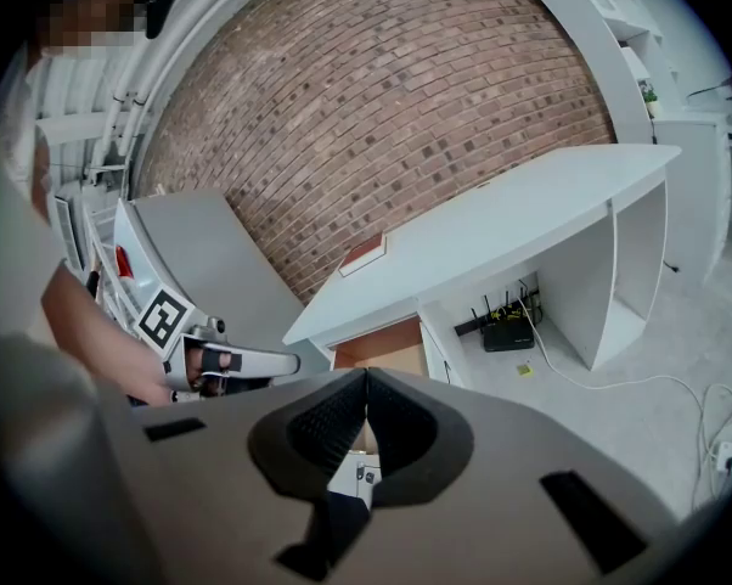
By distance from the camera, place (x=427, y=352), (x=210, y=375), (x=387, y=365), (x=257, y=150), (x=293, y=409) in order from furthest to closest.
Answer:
1. (x=257, y=150)
2. (x=387, y=365)
3. (x=427, y=352)
4. (x=210, y=375)
5. (x=293, y=409)

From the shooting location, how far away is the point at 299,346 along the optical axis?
3.112 feet

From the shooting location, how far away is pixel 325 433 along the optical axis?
0.224ft

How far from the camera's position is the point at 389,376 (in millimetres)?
94

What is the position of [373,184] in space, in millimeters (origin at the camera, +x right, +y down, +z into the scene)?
(34, -491, 752)

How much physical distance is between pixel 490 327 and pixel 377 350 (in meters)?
0.738

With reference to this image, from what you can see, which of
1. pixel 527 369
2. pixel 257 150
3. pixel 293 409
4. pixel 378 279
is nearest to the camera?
pixel 293 409

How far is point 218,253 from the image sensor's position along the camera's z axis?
0.710 metres

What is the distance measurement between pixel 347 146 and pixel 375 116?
0.604 feet

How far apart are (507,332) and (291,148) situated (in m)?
1.431

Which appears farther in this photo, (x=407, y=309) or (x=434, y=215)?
(x=434, y=215)

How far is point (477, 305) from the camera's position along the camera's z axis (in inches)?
34.92

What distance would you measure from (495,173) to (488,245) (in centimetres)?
66.6

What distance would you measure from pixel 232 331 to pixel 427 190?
3.379 feet

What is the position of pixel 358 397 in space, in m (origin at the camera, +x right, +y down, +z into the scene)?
(-0.005, 0.059, 0.096)

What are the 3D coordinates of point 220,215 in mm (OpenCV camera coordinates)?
(-767, -390, 772)

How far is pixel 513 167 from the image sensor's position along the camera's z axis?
582mm

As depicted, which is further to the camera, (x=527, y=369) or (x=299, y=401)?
(x=527, y=369)

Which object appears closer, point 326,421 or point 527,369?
point 326,421

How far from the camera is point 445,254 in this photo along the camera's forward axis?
13.69 inches

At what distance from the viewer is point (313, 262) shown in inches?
39.82

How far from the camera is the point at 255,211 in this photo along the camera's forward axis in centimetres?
90.5

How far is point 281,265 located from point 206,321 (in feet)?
3.096
